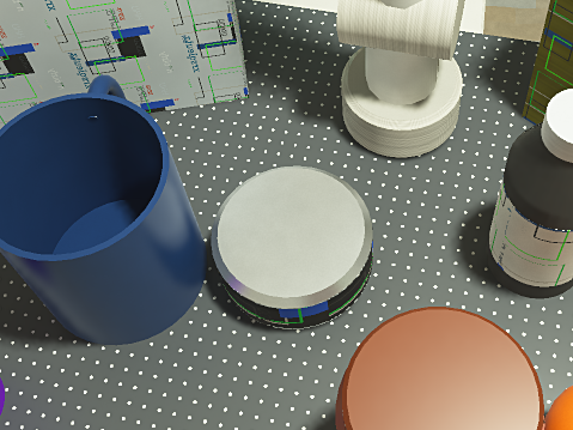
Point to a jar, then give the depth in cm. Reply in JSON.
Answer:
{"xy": [439, 409], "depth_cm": 29.8}

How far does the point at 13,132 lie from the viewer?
0.405m

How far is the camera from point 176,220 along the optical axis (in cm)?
39.9

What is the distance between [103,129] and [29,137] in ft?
0.120

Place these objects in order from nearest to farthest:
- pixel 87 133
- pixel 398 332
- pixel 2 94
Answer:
pixel 398 332 → pixel 87 133 → pixel 2 94

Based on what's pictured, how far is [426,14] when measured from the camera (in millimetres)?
396

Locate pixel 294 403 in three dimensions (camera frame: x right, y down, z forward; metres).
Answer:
(0.004, 0.095, 0.420)

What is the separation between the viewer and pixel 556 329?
425mm

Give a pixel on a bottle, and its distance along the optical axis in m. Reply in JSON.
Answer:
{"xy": [556, 195], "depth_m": 0.357}

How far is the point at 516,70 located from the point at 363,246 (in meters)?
0.175

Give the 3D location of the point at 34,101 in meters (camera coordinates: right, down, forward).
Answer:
(-0.151, -0.068, 0.500)

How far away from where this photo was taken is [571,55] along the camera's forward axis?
42.7cm

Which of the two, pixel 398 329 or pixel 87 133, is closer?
pixel 398 329

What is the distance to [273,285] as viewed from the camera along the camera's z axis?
415mm

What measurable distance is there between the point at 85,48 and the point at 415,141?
0.193m

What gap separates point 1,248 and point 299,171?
0.522 feet

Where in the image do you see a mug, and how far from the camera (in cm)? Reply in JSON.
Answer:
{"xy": [84, 200], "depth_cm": 47.5}

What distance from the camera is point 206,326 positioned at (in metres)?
0.446

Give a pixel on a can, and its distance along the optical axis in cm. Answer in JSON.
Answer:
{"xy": [293, 247], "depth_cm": 42.5}

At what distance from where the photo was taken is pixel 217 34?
0.469 meters
